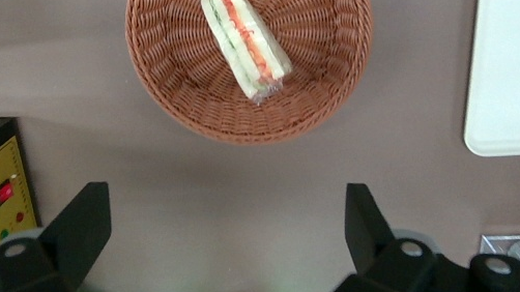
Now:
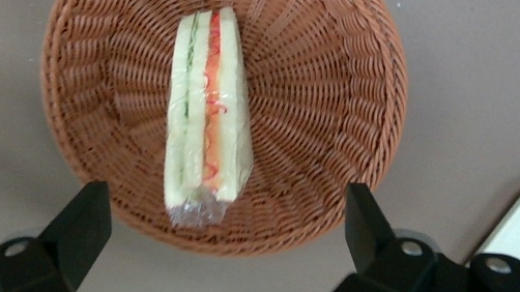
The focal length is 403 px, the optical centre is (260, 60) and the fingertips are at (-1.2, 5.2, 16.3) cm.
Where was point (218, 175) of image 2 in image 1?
[267, 65]
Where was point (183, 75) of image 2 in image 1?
[219, 27]
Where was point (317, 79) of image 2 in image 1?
[312, 7]
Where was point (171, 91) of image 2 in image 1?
[218, 40]
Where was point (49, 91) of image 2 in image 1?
[149, 86]
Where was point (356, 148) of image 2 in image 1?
[346, 49]
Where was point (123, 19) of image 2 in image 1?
[167, 22]
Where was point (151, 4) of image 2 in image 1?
[178, 3]
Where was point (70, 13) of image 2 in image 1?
[137, 32]
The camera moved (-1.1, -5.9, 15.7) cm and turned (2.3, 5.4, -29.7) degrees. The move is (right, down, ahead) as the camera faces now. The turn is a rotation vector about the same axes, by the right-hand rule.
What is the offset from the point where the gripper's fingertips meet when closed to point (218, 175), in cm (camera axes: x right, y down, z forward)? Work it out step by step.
Match in image 1: (267, 65)
Lens distortion: small
With the camera's turn undone = (267, 65) rotated by (-2.3, -5.4, 29.7) degrees = (223, 74)
Parallax in y = 74 - 175 = -101 px
Pixels from centre = 74 - 60 = 14 px
Depth = (focal length * move down - pixels from centre * move ahead) / parallax = (403 * (-5.9) - 14 * 15.7) / (-101) = (-2377.7 - 219.8) / (-101) = -2597.5 / (-101) = 25.7 cm
Right of the camera = (x - centre x) * depth / focal length = (218 - 260) * 25.7 / 403 = -2.7 cm
Down from the camera = (y - centre y) * depth / focal length = (175 - 60) * 25.7 / 403 = 7.3 cm
Offset = (right, down, depth) - fingertips = (-2.7, 7.3, 25.7) - (-1.2, 5.2, 16.3) = (-1.5, 2.1, 9.4) cm
Between the fingers? no
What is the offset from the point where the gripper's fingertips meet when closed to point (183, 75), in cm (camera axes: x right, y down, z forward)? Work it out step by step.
Match in image 1: (219, 27)
Lens distortion: small
With the camera's turn undone = (219, 27) rotated by (-2.3, -5.4, 29.7) degrees = (200, 16)
Parallax in y = 16 - 75 = -59 px
Pixels from centre = 16 - 60 = -44 px
Depth = (focal length * move down - pixels from centre * move ahead) / parallax = (403 * (-5.9) - (-44) * 15.7) / (-59) = (-2377.7 - (-690.8)) / (-59) = -1686.9 / (-59) = 28.6 cm
Right of the camera = (x - centre x) * depth / focal length = (183 - 260) * 28.6 / 403 = -5.5 cm
Down from the camera = (y - centre y) * depth / focal length = (75 - 60) * 28.6 / 403 = 1.1 cm
Offset = (right, down, depth) - fingertips = (-5.5, 1.1, 28.6) - (-1.2, 5.2, 16.3) = (-4.3, -4.1, 12.3) cm
Between the fingers? no
